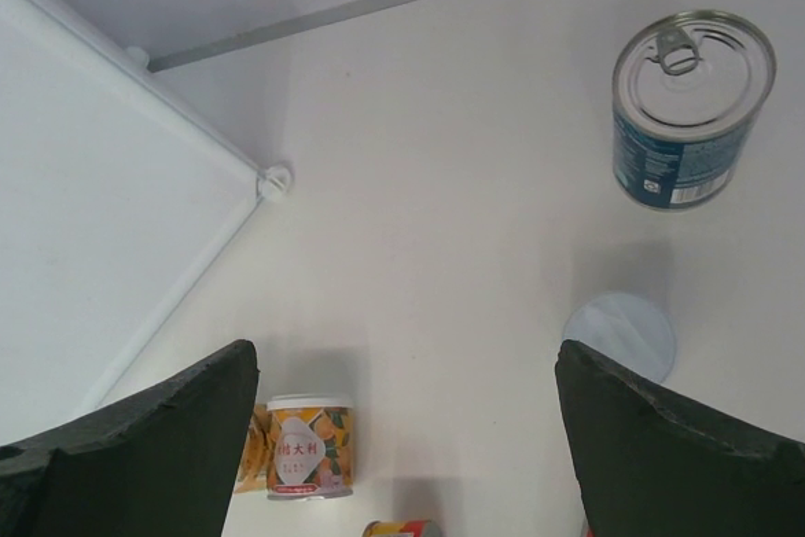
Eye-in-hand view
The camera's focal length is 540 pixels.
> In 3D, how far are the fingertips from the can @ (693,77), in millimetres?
274 mm
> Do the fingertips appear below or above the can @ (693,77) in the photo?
below
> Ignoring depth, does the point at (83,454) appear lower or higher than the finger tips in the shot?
lower
